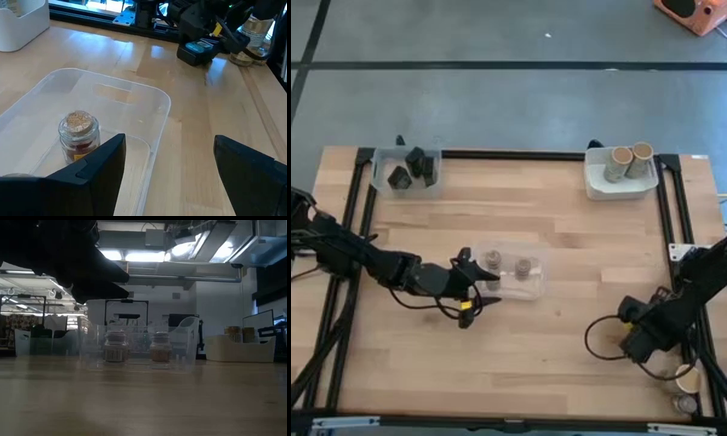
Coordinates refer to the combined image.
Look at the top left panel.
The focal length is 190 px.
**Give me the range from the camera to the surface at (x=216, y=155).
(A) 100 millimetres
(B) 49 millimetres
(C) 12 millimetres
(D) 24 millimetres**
(A)

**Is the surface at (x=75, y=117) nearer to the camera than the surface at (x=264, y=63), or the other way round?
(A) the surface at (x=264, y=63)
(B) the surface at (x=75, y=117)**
(B)

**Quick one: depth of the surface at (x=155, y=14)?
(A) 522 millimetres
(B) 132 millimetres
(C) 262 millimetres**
(A)

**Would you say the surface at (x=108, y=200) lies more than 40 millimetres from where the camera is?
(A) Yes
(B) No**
(A)

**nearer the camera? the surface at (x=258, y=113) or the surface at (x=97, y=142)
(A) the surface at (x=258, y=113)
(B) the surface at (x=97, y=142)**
(B)

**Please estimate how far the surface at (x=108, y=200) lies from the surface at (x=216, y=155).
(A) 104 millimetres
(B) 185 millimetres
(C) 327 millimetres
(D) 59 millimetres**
(D)

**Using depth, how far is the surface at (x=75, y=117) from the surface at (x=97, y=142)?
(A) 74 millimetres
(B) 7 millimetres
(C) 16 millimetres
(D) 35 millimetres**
(D)

